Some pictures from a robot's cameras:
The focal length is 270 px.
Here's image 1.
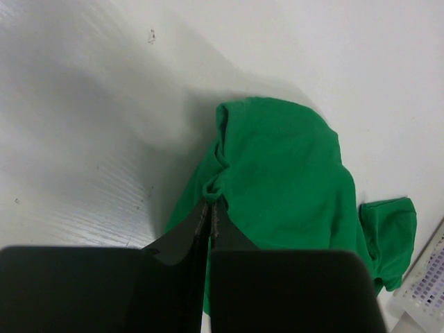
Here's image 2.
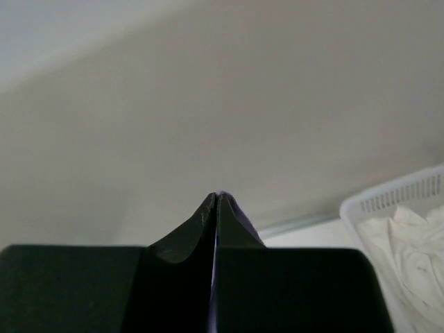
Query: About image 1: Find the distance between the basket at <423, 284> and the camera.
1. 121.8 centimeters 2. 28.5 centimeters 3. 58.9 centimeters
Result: 3. 58.9 centimeters
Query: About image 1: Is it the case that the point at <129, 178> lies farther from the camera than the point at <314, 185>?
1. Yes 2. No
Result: 2. No
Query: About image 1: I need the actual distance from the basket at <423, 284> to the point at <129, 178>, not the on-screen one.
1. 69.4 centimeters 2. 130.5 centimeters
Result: 1. 69.4 centimeters
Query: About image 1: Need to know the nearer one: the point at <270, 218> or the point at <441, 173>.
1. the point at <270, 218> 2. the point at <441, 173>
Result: 1. the point at <270, 218>
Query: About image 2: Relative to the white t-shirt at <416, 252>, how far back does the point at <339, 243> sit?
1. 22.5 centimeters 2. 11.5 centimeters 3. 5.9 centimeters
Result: 2. 11.5 centimeters
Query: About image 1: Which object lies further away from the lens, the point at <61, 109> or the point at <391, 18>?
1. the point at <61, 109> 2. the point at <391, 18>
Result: 2. the point at <391, 18>
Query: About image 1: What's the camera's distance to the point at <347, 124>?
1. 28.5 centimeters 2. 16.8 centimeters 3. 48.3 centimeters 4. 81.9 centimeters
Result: 1. 28.5 centimeters
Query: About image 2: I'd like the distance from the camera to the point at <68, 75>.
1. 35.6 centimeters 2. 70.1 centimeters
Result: 1. 35.6 centimeters
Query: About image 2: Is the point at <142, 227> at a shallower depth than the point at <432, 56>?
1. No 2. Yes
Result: 1. No
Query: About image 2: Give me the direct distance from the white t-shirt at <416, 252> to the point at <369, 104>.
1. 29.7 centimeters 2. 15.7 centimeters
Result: 1. 29.7 centimeters
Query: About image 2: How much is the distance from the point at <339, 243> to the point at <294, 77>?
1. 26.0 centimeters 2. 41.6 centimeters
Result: 2. 41.6 centimeters
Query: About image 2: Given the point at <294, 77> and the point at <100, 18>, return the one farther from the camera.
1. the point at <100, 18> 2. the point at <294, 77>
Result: 2. the point at <294, 77>
